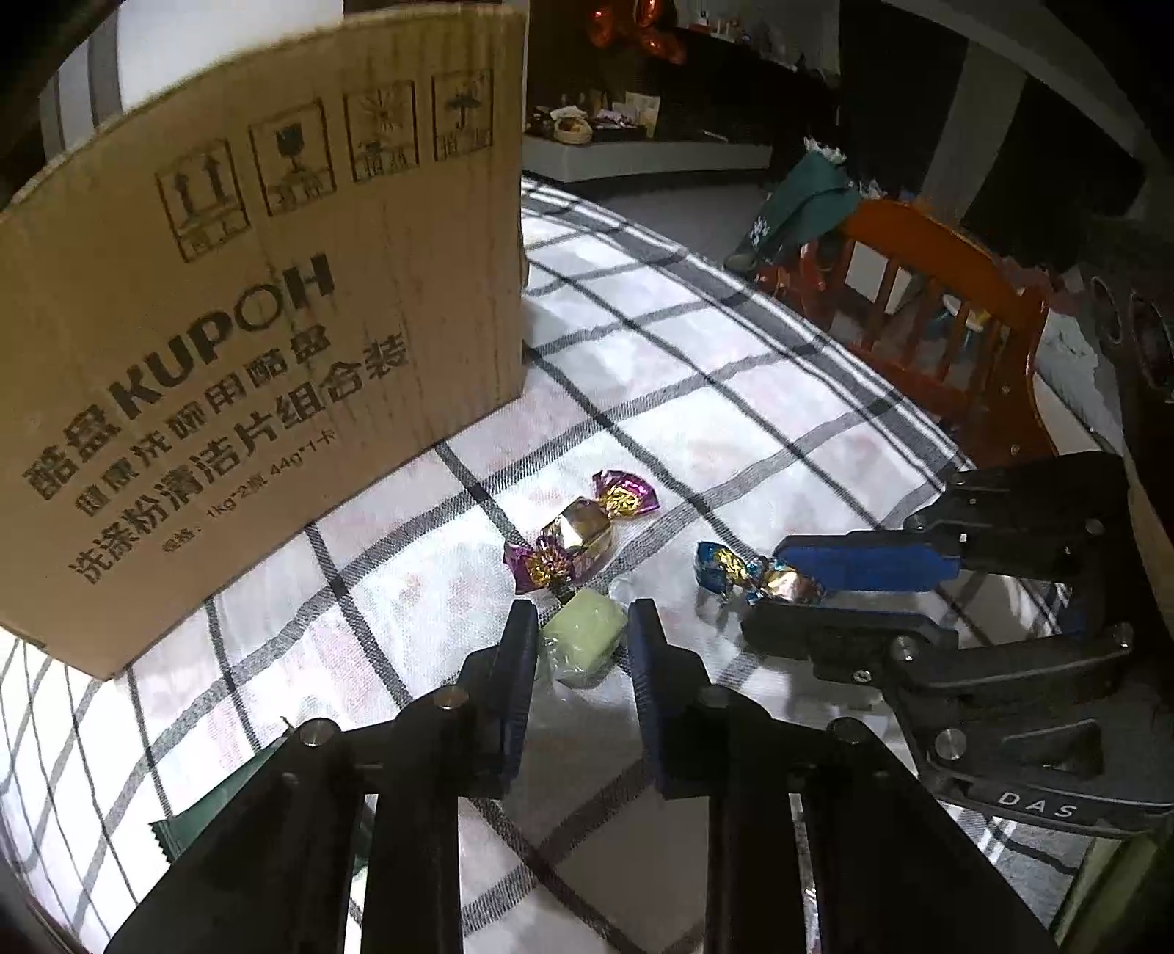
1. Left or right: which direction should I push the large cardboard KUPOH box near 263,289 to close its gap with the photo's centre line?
right
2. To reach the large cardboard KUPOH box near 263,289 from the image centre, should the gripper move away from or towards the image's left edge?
towards
